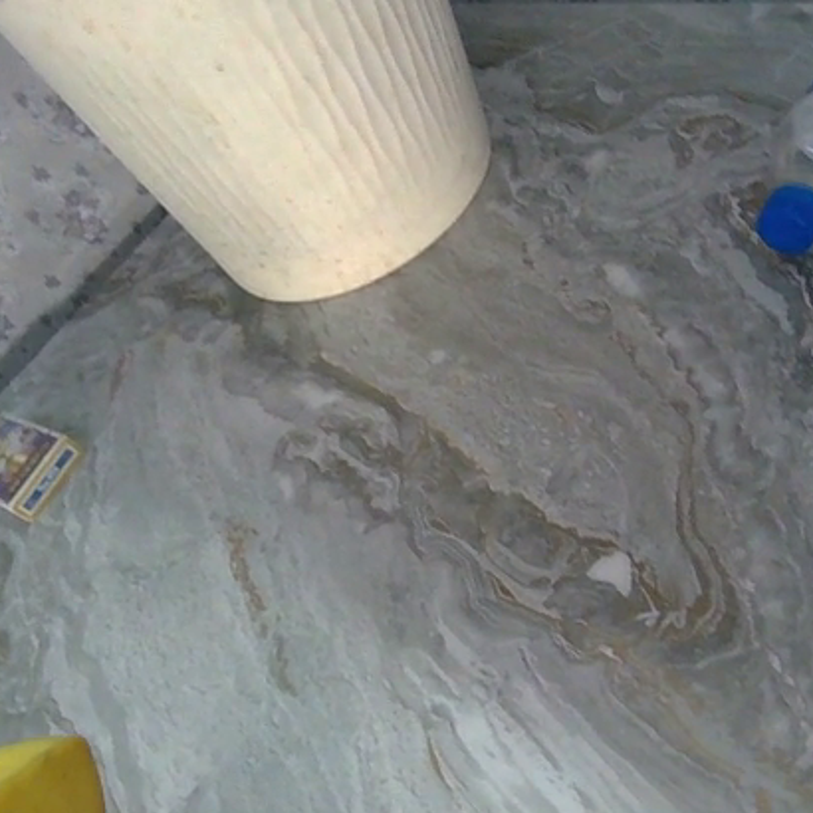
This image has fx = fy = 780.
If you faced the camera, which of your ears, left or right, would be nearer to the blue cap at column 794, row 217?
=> left
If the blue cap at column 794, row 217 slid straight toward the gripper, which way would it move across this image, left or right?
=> left
